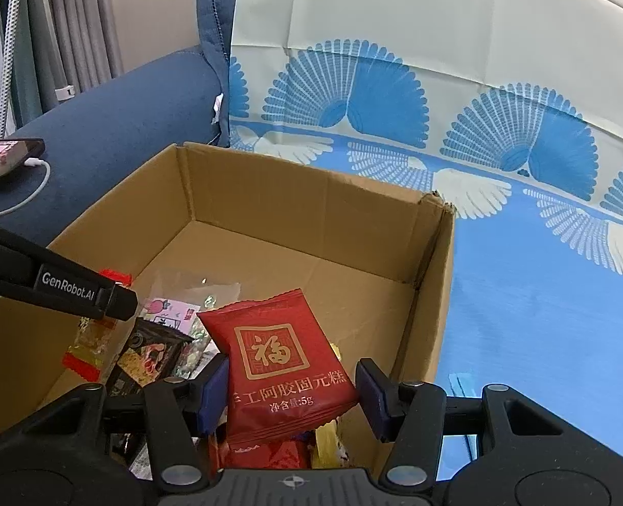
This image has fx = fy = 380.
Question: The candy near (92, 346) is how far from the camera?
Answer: 19.4 centimeters

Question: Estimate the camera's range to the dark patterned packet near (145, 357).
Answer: 27.0 centimeters

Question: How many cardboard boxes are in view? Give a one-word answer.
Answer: One

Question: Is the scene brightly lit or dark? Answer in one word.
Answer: Bright

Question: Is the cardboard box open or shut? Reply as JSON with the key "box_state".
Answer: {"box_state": "open"}

